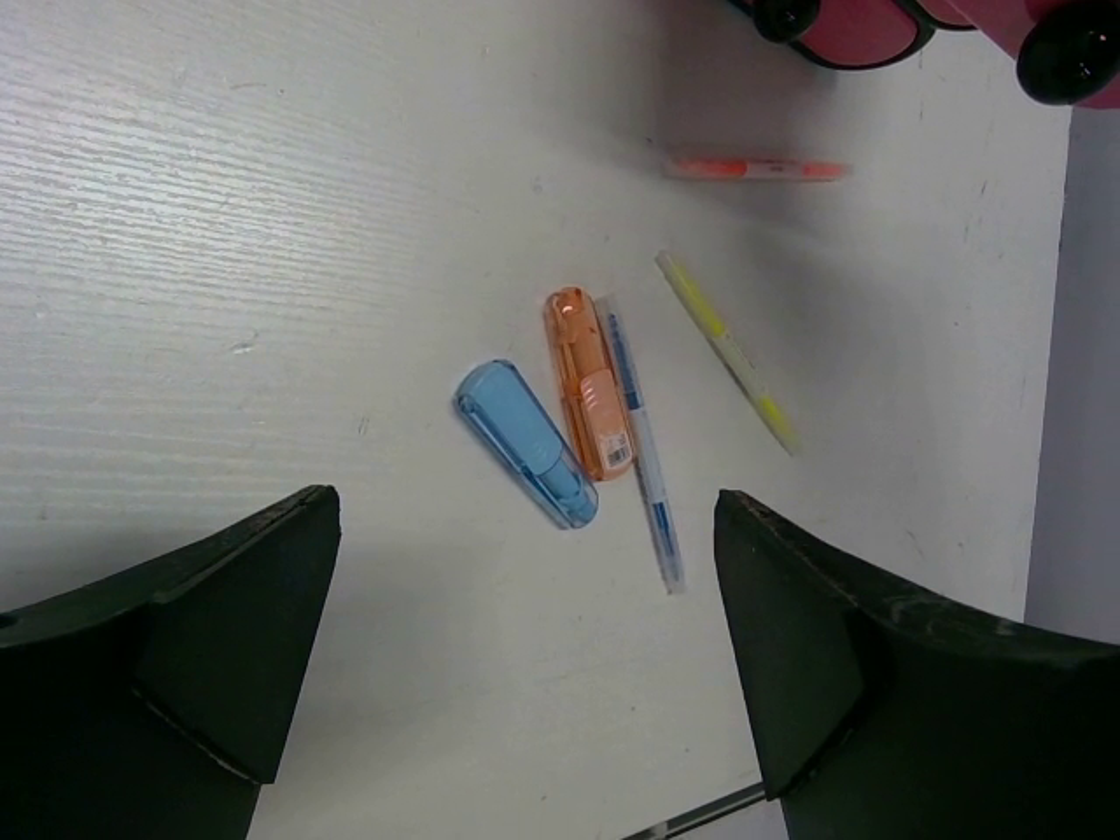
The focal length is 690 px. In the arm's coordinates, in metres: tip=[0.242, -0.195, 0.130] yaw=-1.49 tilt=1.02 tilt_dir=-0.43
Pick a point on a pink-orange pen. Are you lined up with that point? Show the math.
Pink-orange pen: pixel (678, 167)
Going straight down, the gripper lands at: (326, 461)
Error right in the picture ≈ 0.167 m
Error up in the picture ≈ 0.132 m
Picture right, in the arm's axes = (cos(yaw), sin(yaw)) = (cos(-1.49), sin(-1.49)) = (0.081, -0.997)
Picture up, in the arm's axes = (-sin(yaw), cos(yaw)) = (0.997, 0.081)
Move = error right · picture right + error up · picture up = 0.167 · (0.081, -0.997) + 0.132 · (0.997, 0.081) = (0.145, -0.156) m
Target = tip + move = (0.242, -0.195) + (0.145, -0.156) = (0.387, -0.351) m
Length of the move = √(0.145² + (-0.156)²) = 0.213 m
Lined up (within 0.02 m)? 0.213 ≥ 0.02, so no
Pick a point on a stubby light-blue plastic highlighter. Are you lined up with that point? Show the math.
Stubby light-blue plastic highlighter: pixel (496, 401)
Going straight down, the gripper lands at: (326, 461)
Error right in the picture ≈ 0.062 m
Error up in the picture ≈ 0.021 m
Picture right, in the arm's axes = (cos(yaw), sin(yaw)) = (cos(-1.49), sin(-1.49)) = (0.081, -0.997)
Picture up, in the arm's axes = (-sin(yaw), cos(yaw)) = (0.997, 0.081)
Move = error right · picture right + error up · picture up = 0.062 · (0.081, -0.997) + 0.021 · (0.997, 0.081) = (0.026, -0.060) m
Target = tip + move = (0.242, -0.195) + (0.026, -0.060) = (0.268, -0.255) m
Length of the move = √(0.026² + (-0.060)²) = 0.065 m
Lined up (within 0.02 m)? 0.065 ≥ 0.02, so no
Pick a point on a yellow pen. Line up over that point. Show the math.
Yellow pen: pixel (709, 322)
Going straight down, the gripper lands at: (326, 461)
Error right in the picture ≈ 0.191 m
Error up in the picture ≈ 0.060 m
Picture right, in the arm's axes = (cos(yaw), sin(yaw)) = (cos(-1.49), sin(-1.49)) = (0.081, -0.997)
Picture up, in the arm's axes = (-sin(yaw), cos(yaw)) = (0.997, 0.081)
Move = error right · picture right + error up · picture up = 0.191 · (0.081, -0.997) + 0.060 · (0.997, 0.081) = (0.075, -0.186) m
Target = tip + move = (0.242, -0.195) + (0.075, -0.186) = (0.317, -0.381) m
Length of the move = √(0.075² + (-0.186)²) = 0.201 m
Lined up before moving (within 0.02 m)? 0.201 ≥ 0.02, so no
